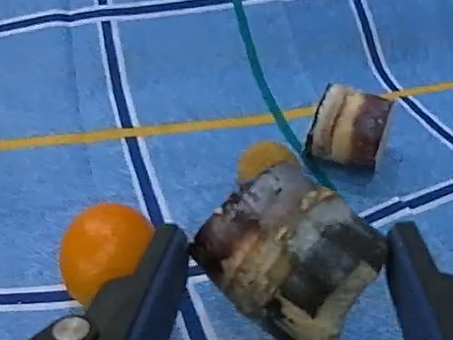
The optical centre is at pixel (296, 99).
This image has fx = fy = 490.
What are the camera-frame x, y, z coordinates of the dark mottled cylinder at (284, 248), in millimeters? The axes are x right, y down, z forward. Answer: (-1, 30, 104)
